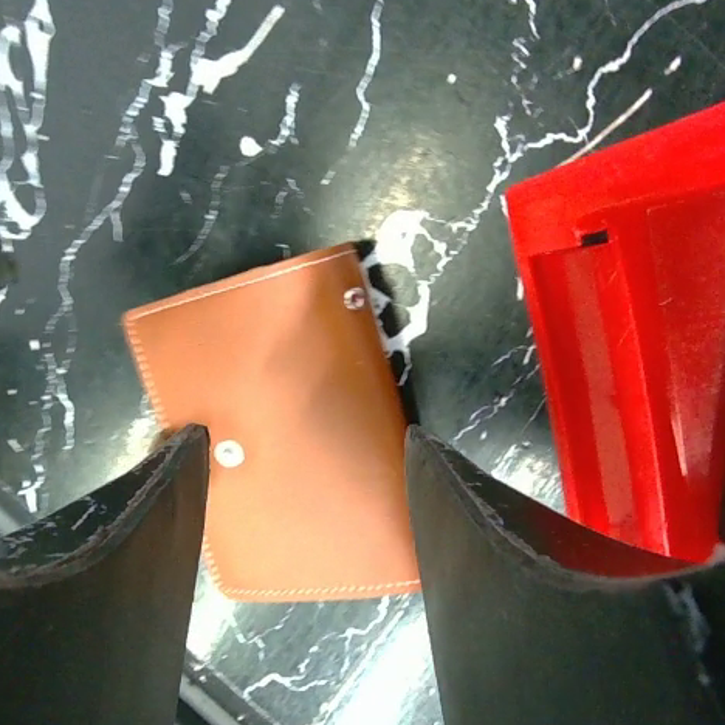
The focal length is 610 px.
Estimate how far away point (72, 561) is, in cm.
7.0
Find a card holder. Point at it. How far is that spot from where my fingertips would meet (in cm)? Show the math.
Where the fingertips would meet: at (308, 443), depth ~ 14.9 cm
Card holder: at (267, 357), depth ~ 17.9 cm
Forward = object depth - fingertip depth = 17.9 - 14.9 = 3.0 cm
Right of the fingertips ~ -1.3 cm
Down from the fingertips ~ -2.2 cm
Straight-line distance = sqrt(forward**2 + right**2 + down**2) = sqrt(3.0**2 + (-1.3)**2 + (-2.2)**2) = 3.9 cm
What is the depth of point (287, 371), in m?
0.178
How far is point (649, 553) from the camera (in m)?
0.072
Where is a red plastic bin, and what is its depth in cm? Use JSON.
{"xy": [635, 234], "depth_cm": 11.1}
